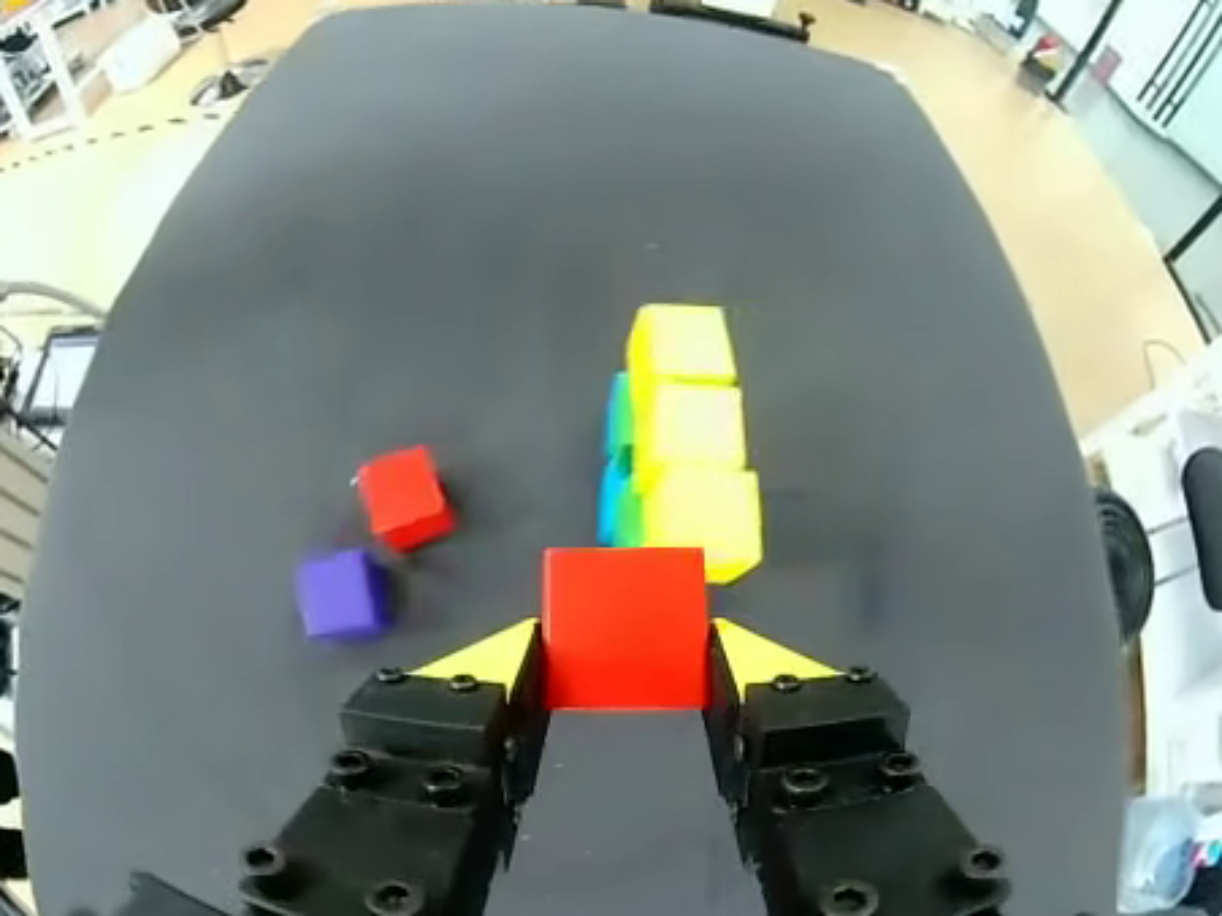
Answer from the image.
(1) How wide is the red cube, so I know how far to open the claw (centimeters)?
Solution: 3
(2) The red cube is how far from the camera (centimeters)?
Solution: 10
